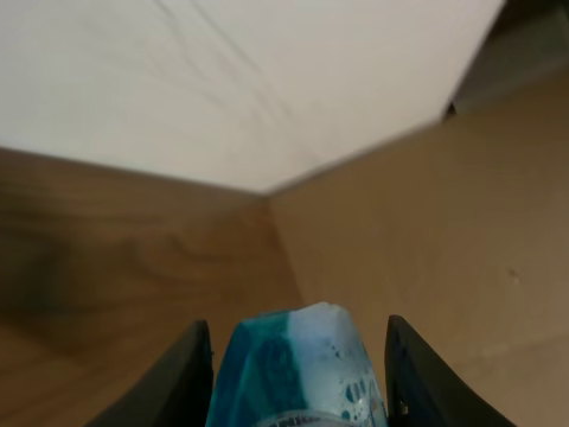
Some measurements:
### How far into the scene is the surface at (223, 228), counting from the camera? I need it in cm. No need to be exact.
54

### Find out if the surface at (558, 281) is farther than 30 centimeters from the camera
yes

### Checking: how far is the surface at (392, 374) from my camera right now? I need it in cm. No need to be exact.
9

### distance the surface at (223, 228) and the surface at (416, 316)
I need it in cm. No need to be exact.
38

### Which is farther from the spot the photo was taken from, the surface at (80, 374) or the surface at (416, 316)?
surface at (416, 316)

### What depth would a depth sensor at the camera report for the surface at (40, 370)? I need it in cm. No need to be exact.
21

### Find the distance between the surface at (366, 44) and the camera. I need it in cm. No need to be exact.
31

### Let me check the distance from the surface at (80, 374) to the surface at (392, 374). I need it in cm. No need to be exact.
22

